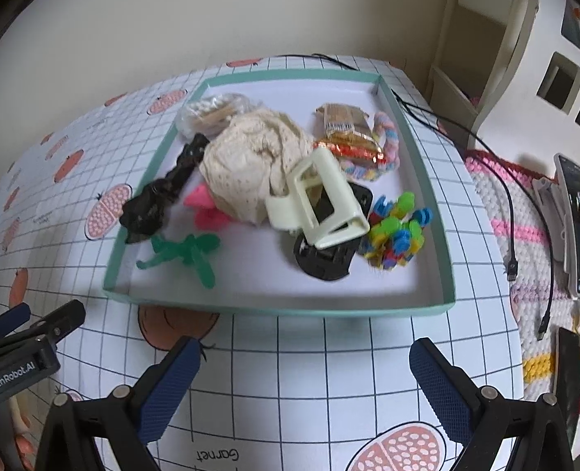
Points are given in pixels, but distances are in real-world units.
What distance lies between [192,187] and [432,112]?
0.30 meters

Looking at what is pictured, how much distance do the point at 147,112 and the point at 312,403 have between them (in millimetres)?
423

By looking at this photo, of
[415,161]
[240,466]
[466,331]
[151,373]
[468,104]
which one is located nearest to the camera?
[151,373]

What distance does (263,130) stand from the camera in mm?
174

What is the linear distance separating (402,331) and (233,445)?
13.0 centimetres

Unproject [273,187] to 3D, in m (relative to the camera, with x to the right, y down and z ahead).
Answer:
(-0.011, -0.031, 0.162)

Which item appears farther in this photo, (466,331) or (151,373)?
(466,331)

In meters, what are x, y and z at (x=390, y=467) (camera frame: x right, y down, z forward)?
(0.060, 0.140, 0.095)

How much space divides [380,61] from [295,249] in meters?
0.42

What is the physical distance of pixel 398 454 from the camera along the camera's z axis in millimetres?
99

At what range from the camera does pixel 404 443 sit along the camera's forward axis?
0.10 metres

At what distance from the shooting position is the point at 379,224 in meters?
0.14

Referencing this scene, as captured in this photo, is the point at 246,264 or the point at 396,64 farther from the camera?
the point at 396,64

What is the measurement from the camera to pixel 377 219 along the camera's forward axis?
0.475 feet

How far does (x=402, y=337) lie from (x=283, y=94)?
29.2 centimetres

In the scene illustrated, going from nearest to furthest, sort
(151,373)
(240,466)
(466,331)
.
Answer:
(151,373)
(240,466)
(466,331)

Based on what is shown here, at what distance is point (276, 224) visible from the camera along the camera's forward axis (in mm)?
141

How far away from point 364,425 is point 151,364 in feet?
0.48

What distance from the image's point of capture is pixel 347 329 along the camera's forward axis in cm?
14.5

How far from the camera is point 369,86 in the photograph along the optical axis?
277 millimetres

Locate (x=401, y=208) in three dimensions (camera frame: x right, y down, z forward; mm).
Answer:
(66, -17, 141)

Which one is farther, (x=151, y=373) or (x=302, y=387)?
(x=302, y=387)

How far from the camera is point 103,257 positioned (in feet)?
0.61
